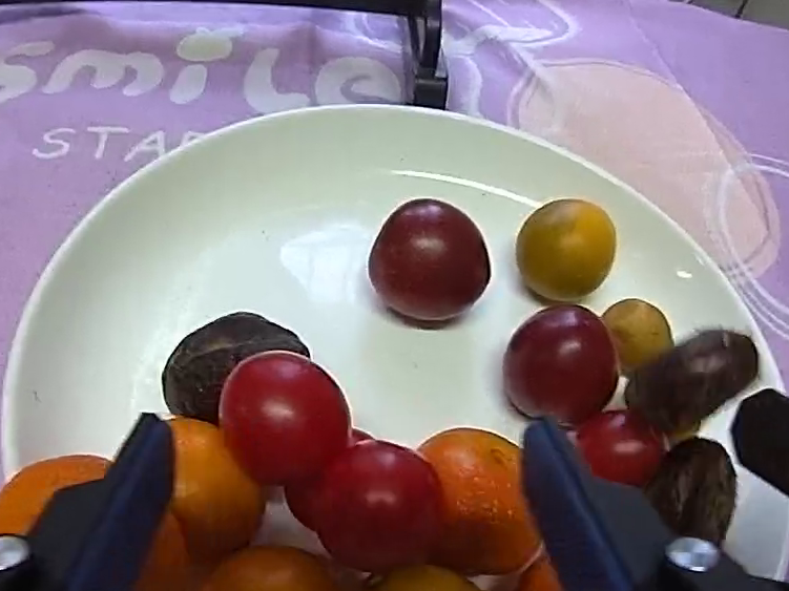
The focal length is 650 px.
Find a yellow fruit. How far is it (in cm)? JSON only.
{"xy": [567, 249], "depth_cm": 22.5}
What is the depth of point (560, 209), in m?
0.23
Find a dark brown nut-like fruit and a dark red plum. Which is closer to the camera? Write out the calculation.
Dark brown nut-like fruit: pixel (205, 357), depth: about 17.8 cm
Dark red plum: pixel (429, 259), depth: about 21.0 cm
Depths: 17.8 < 21.0
Closer: dark brown nut-like fruit
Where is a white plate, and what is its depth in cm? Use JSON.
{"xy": [105, 310], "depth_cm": 20.5}
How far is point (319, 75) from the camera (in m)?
0.33
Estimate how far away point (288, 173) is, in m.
0.26
